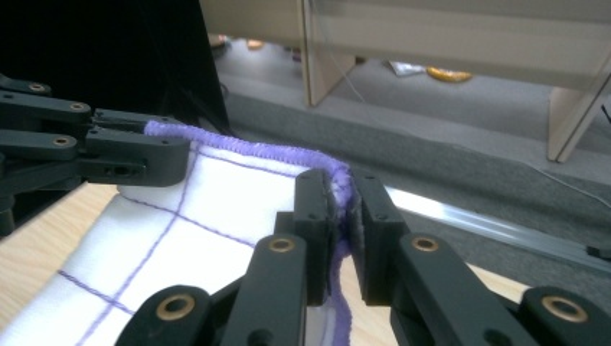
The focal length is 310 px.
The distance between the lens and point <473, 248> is 106.5 cm.
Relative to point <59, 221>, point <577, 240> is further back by 60.8 cm.
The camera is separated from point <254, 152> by 13.1 cm.
